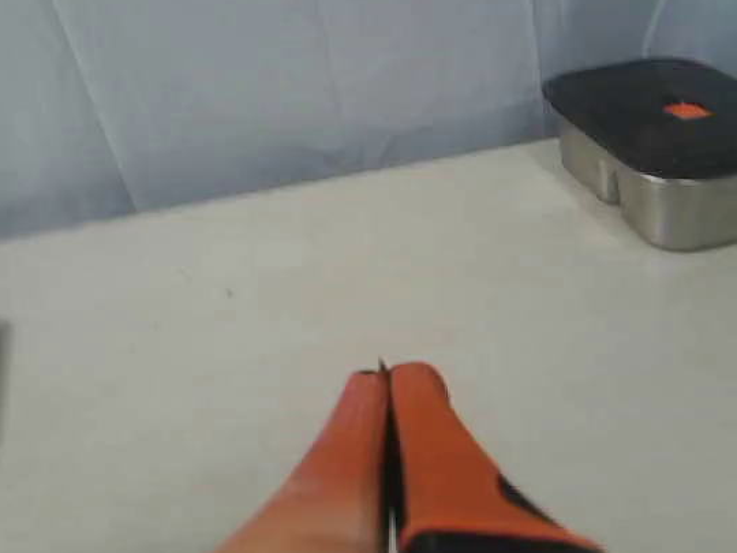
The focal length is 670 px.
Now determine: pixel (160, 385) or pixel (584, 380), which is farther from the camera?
pixel (160, 385)
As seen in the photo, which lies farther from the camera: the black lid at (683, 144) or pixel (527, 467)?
black lid at (683, 144)
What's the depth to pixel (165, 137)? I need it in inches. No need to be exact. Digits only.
28
